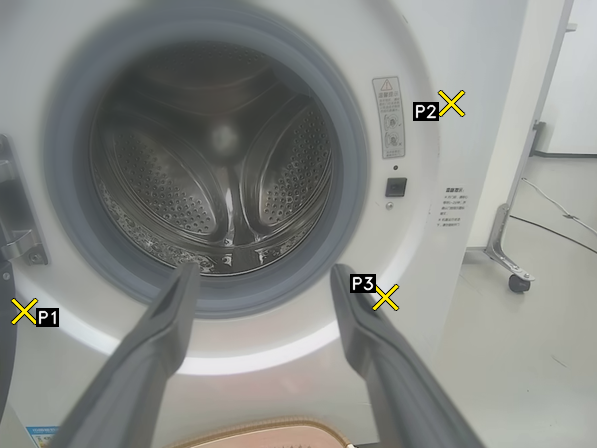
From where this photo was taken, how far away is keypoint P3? Around 37.5 cm
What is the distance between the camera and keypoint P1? Around 30.7 cm
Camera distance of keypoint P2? Around 29.8 cm
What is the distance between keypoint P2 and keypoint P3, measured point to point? Around 20.5 cm
